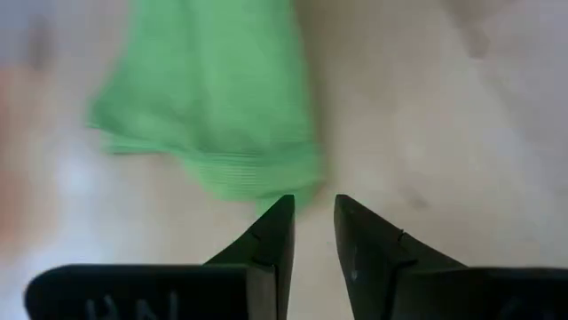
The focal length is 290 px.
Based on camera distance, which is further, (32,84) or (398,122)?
(32,84)

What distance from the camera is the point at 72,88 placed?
29.1 cm

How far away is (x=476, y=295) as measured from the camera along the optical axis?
0.035 metres

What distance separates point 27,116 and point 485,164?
0.433 metres

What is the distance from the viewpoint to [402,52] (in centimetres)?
15.1

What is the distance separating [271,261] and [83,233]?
25.4 centimetres

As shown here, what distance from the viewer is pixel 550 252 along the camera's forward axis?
11.2 cm

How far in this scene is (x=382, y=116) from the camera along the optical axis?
0.150 m

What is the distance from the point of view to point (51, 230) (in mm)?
264

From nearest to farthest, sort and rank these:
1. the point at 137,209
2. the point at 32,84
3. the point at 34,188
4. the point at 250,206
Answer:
the point at 250,206 < the point at 137,209 < the point at 34,188 < the point at 32,84

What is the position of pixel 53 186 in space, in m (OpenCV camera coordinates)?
(-0.226, 0.022, 0.276)

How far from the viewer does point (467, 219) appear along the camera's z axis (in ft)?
0.415

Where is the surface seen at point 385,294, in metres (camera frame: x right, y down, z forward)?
(0.021, 0.028, 0.060)

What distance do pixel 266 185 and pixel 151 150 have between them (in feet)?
0.363

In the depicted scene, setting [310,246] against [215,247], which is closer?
[310,246]

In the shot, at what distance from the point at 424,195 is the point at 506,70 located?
67 mm

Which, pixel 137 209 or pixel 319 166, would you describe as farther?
pixel 137 209

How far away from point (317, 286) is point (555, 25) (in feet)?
0.533

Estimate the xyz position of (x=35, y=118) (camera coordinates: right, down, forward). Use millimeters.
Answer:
(-278, -49, 314)

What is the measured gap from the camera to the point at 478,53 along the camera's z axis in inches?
5.33

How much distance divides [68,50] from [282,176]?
0.997 ft

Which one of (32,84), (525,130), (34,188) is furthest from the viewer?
(32,84)

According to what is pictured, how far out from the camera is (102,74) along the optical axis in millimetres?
272
